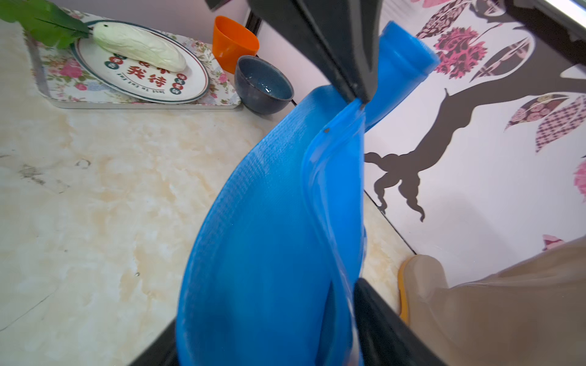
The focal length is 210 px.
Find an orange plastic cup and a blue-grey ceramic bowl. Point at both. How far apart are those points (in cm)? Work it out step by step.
Orange plastic cup: pixel (226, 50), depth ≈ 47.0 cm
Blue-grey ceramic bowl: pixel (253, 69), depth ≈ 48.5 cm
Gap in the image plane ≈ 6.7 cm
Depth gap = 48.5 − 47.0 = 1.5 cm
Distance = √(gap in the image plane² + depth gap²) = √(6.7² + 1.5²) = 6.9 cm
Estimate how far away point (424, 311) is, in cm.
31.9
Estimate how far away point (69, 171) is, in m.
0.235
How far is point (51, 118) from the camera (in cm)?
25.6
